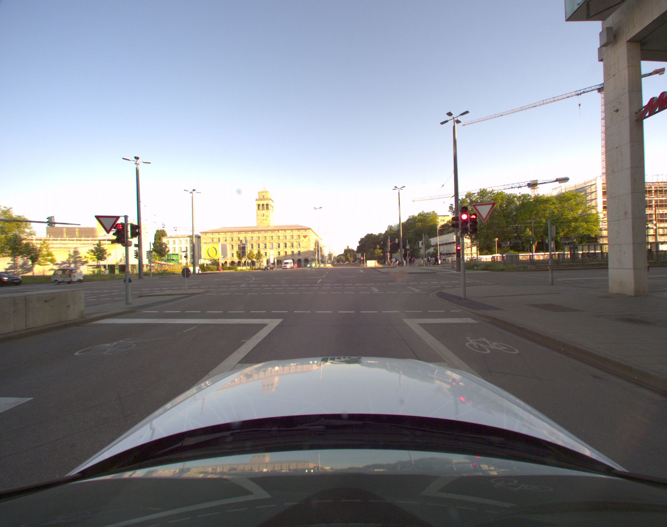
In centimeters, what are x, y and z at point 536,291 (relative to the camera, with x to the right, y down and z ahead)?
(866, 127, 1091)

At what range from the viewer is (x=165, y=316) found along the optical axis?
7.32 meters

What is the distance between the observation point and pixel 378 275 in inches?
903

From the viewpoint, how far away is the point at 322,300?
10022 mm

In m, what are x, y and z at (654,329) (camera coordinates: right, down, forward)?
(6.46, 1.36, 5.09)

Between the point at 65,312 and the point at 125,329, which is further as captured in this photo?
the point at 65,312

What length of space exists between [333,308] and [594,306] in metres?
7.86

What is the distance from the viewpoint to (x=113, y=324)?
20.9ft

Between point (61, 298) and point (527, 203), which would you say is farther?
point (527, 203)

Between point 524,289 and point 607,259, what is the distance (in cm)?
300

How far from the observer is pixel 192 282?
22.6m

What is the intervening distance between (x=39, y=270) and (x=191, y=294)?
8042 centimetres

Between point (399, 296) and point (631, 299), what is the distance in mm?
7608

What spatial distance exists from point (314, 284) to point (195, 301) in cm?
759

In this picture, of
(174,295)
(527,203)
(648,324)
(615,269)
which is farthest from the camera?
(527,203)

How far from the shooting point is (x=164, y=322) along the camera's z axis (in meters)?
6.55

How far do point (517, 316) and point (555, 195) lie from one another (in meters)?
89.6

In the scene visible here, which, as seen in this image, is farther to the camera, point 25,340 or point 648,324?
point 648,324

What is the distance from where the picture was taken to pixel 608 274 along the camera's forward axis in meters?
9.87

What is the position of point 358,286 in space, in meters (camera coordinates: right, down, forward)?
(1.19, 1.46, 15.02)

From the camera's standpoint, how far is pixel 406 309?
7916mm

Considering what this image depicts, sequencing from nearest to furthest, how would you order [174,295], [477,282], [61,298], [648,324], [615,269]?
1. [648,324]
2. [61,298]
3. [615,269]
4. [174,295]
5. [477,282]

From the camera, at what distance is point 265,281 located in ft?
66.3
